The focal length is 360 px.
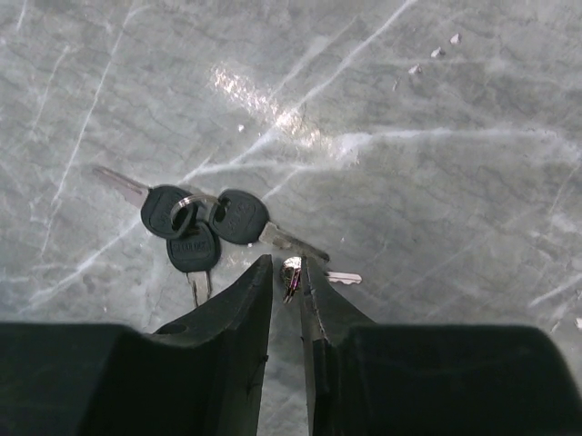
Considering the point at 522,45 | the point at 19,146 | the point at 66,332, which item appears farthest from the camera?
the point at 19,146

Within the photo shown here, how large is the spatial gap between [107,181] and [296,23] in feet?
0.355

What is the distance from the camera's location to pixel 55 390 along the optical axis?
0.099 ft

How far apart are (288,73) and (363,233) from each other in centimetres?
7.5

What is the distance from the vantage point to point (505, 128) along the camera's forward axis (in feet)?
0.471

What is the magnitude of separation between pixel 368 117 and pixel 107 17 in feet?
0.402

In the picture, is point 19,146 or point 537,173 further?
point 19,146

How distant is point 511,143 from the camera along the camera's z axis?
144mm

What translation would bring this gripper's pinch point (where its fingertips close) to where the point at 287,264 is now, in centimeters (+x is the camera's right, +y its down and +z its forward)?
(0.1, 0.3, 0.7)

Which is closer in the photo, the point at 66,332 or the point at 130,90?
the point at 66,332

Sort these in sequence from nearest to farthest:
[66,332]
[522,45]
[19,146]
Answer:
[66,332] < [522,45] < [19,146]

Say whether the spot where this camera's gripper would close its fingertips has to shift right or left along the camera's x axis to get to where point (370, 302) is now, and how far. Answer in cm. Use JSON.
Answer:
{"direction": "right", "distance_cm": 3.7}

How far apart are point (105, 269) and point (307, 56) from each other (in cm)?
13.2

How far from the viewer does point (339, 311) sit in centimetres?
8.6

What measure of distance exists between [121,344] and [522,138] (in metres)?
0.160

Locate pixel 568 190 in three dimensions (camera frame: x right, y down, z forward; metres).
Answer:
(0.110, -0.010, 0.143)

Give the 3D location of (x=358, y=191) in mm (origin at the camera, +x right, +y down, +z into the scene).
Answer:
(26, -10, 151)

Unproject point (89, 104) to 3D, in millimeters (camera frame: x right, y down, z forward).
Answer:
(-94, -50, 159)

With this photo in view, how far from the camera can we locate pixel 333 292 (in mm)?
100

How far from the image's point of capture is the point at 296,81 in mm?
150

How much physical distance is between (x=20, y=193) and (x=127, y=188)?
0.054 meters

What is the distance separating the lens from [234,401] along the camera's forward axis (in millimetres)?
67

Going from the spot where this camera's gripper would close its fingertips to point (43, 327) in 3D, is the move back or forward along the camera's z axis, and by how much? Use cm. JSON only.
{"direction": "back", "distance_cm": 11.5}

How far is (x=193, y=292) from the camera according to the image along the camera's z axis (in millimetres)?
161

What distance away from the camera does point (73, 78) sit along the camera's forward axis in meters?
0.159

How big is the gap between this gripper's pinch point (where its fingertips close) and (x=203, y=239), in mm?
37
